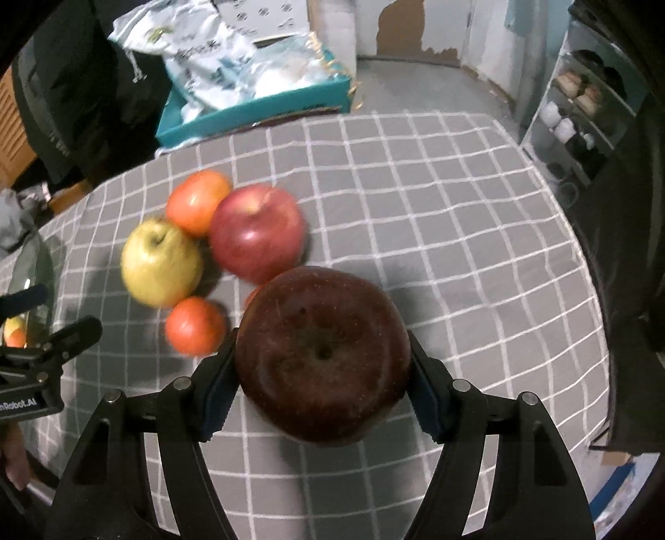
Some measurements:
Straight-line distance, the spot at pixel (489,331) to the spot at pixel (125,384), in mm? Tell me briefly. It's about 319 millimetres.
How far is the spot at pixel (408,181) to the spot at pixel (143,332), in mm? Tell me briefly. Around 294 millimetres.
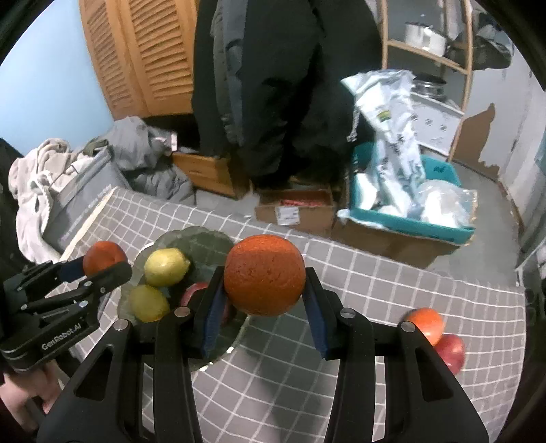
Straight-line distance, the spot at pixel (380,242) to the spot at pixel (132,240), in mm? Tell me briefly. It's about 591 millimetres.
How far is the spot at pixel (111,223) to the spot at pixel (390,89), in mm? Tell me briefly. Around 761 millimetres.
